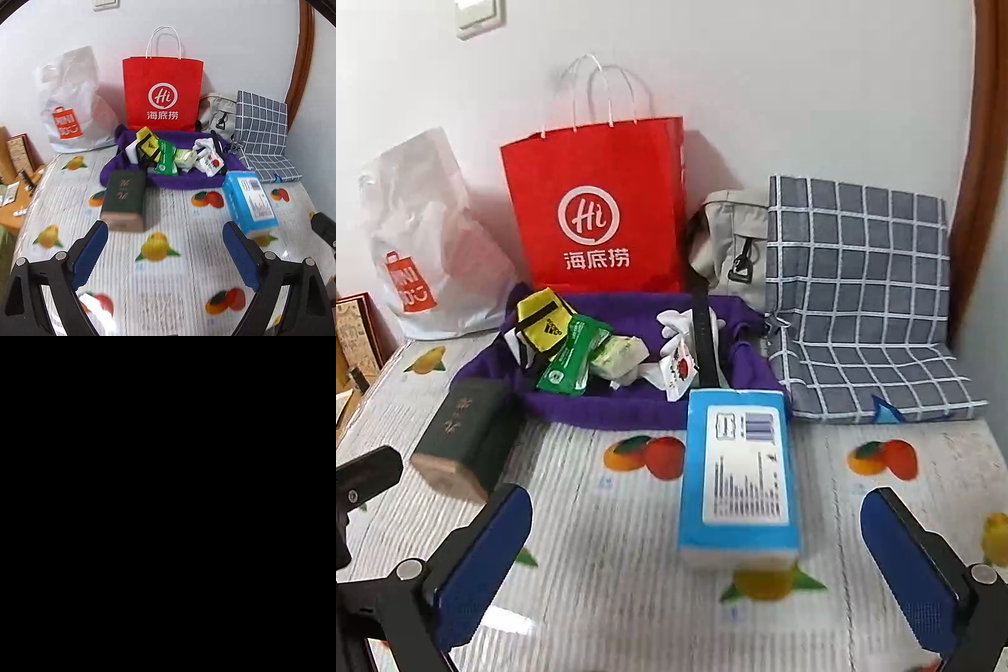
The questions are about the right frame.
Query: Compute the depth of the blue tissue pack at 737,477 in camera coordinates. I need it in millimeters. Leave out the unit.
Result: 282
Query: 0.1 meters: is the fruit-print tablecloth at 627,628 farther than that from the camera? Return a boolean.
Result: true
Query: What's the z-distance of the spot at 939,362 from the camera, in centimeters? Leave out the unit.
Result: 41.7
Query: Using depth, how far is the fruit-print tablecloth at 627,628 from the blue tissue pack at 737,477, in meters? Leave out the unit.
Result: 0.152
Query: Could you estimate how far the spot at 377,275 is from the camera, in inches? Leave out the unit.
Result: 20.2
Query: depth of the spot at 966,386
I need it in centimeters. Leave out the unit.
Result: 37.5
